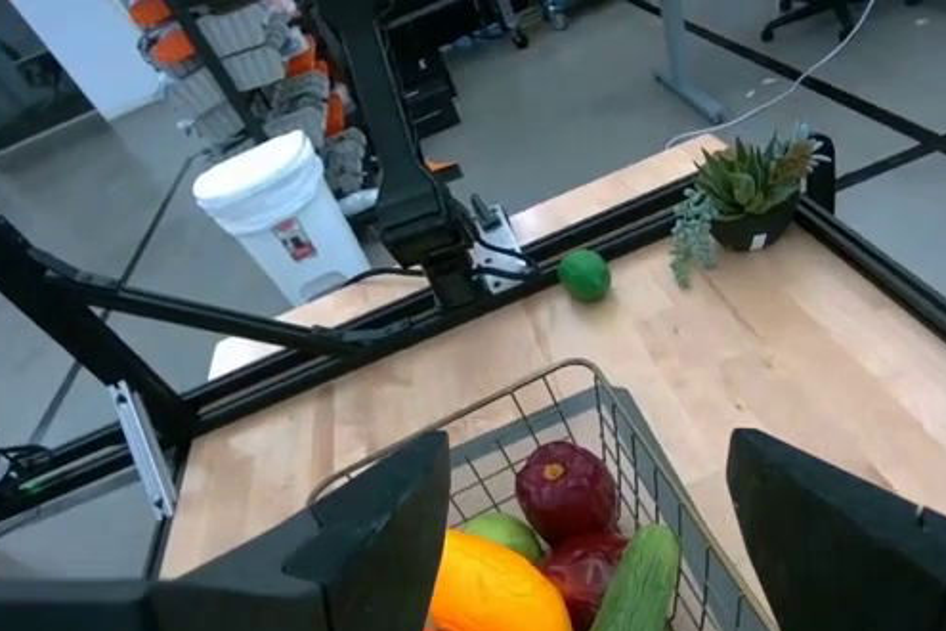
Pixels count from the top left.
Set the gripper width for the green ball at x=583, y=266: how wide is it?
Approx. 5.9 cm
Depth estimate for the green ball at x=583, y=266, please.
Approx. 64.5 cm
